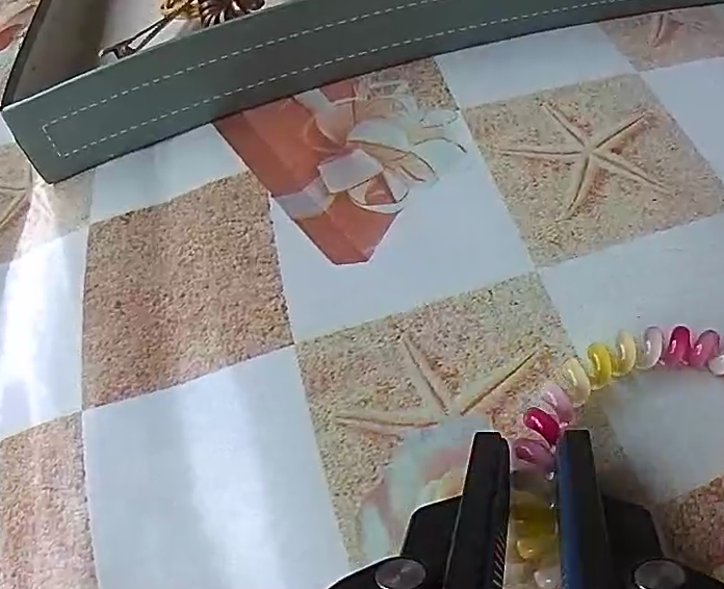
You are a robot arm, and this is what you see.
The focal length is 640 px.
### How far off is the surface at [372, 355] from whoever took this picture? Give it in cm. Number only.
15.4

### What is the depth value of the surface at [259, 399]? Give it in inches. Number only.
6.0

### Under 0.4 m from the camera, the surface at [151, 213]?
Yes.

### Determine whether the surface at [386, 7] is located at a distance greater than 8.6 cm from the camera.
Yes.

